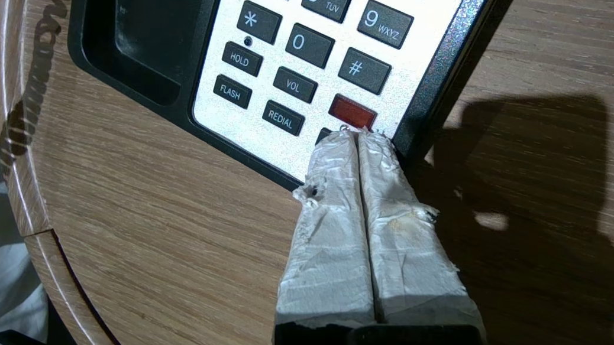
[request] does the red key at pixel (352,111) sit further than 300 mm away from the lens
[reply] No
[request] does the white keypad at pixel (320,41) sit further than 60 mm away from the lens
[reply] Yes
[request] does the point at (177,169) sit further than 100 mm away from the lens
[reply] Yes
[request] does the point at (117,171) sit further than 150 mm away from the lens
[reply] Yes
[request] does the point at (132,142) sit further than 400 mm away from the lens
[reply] No
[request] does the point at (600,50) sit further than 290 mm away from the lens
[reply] No
